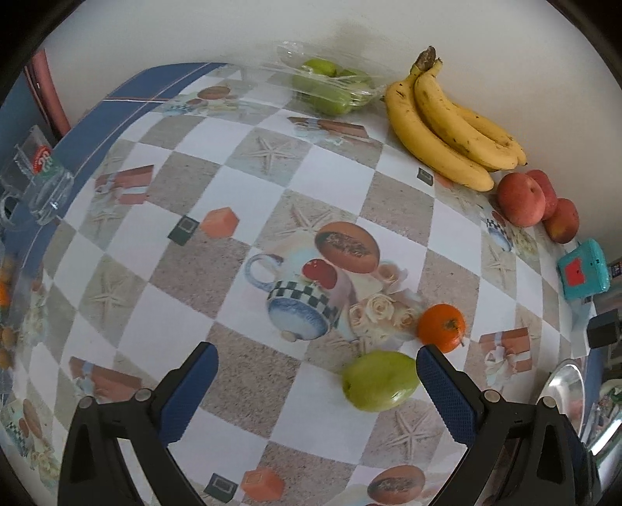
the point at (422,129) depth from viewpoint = 21.0 cm
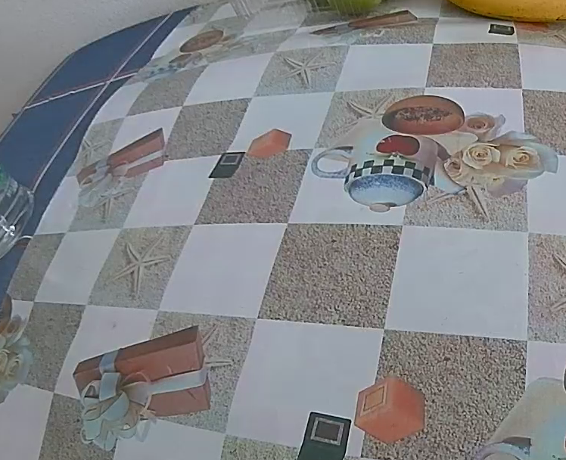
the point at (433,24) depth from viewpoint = 36.2 cm
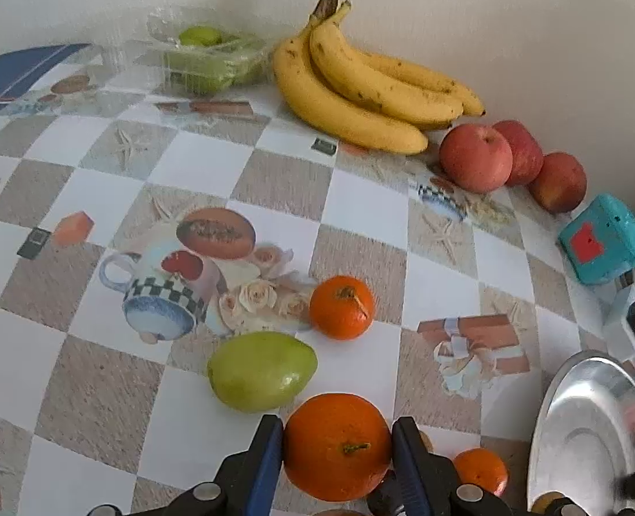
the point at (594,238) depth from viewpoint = 30.3 cm
